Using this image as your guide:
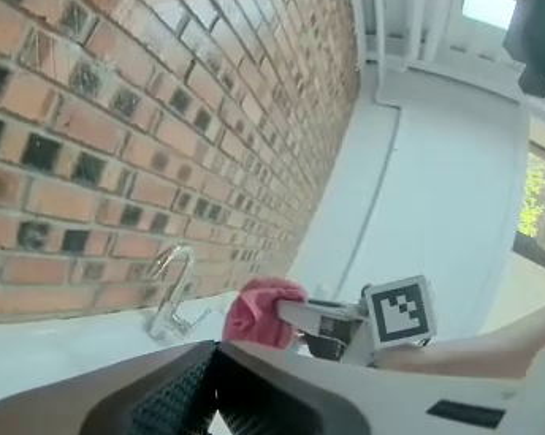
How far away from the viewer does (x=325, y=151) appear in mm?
1475

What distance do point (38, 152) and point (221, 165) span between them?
16.68 inches

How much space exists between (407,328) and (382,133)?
1854mm

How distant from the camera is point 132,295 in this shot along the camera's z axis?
0.47m

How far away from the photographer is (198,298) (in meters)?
0.77

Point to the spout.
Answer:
[168, 291]

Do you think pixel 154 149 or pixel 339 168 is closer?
pixel 154 149

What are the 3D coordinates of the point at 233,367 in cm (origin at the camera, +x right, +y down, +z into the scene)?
(-1.3, 6.2, 8.7)

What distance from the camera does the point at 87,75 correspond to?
0.785 ft

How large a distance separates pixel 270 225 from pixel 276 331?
78.1 centimetres

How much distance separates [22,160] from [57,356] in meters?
0.34

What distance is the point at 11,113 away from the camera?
0.17 metres

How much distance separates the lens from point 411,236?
1617 millimetres

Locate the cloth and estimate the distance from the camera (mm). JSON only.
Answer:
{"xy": [265, 310], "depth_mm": 322}

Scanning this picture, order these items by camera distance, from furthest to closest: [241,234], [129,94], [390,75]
[390,75] > [241,234] > [129,94]

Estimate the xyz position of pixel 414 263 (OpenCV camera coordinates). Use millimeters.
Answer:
(978, 305, 1584)

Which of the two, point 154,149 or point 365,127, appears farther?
point 365,127

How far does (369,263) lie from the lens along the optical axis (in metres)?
1.66

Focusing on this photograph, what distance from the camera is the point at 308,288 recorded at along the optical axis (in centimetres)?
175.0
